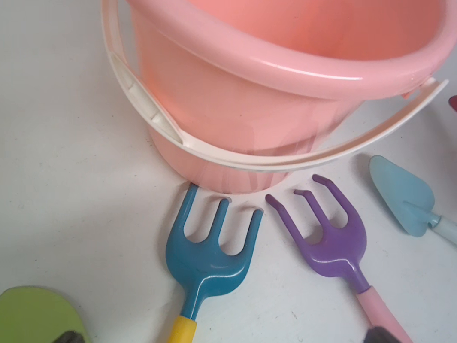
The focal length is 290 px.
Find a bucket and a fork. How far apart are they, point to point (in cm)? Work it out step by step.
Bucket: at (292, 22), depth ≈ 28.4 cm
Fork: at (332, 256), depth ≈ 26.5 cm
Offset in the image plane ≈ 21.3 cm
Depth offset = 28.4 - 26.5 = 1.9 cm
Total distance = √(offset in the image plane² + depth offset²) = √(21.3² + 1.9²) = 21.4 cm
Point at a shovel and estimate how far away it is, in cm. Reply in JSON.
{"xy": [407, 193], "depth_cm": 32.4}
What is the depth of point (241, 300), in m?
0.25
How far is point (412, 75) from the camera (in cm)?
13.2
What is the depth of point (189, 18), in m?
0.11
